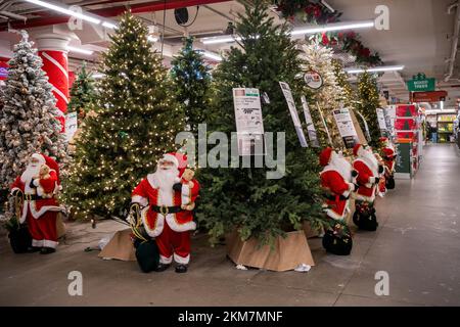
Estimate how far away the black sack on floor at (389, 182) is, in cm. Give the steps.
Edges: (390, 175), (390, 189)
Actual size ≈ 32.7 cm
Size in pixels = 189 - 175 = 14 px
Focal length ≈ 410 px
Distance from the camera = focal length × actual size / size in pixels = 410 × 32.7 / 14 = 957.6 cm
